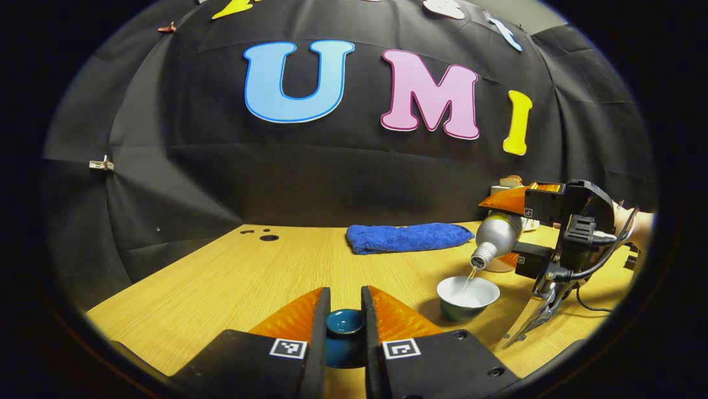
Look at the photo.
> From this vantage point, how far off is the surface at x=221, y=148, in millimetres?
506 millimetres
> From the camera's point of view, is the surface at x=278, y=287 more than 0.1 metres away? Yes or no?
Yes
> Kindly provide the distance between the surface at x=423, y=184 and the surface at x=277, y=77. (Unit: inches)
23.2 inches
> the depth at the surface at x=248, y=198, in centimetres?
58.4 centimetres
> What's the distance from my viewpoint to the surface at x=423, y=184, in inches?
25.6 inches
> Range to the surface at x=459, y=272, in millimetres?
344 millimetres
